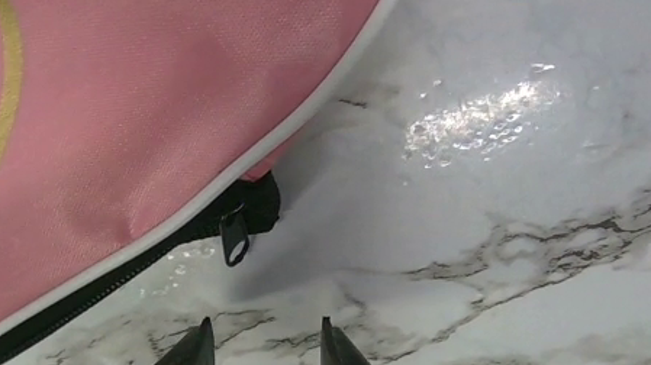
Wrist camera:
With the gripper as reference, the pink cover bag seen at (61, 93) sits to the left.
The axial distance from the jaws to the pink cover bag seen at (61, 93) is 1.7 cm.
